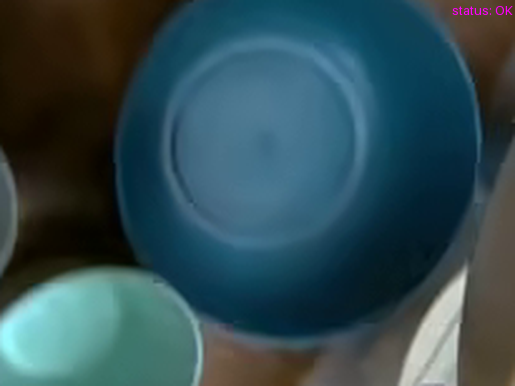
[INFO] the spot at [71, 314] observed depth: 0.39 m.
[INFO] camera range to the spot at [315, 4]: 0.40 m.
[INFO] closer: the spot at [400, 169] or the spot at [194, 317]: The spot at [194, 317].
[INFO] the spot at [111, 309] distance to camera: 0.39 m.
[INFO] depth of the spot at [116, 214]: 0.40 m.
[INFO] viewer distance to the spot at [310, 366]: 0.44 m.
